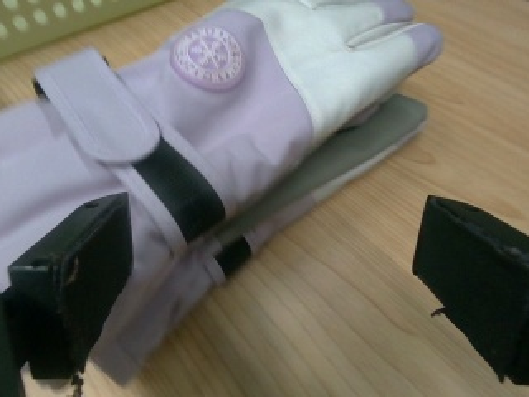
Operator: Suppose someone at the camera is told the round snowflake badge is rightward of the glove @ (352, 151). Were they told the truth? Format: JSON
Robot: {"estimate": "no"}
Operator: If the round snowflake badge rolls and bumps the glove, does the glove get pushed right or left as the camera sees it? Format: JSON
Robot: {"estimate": "right"}
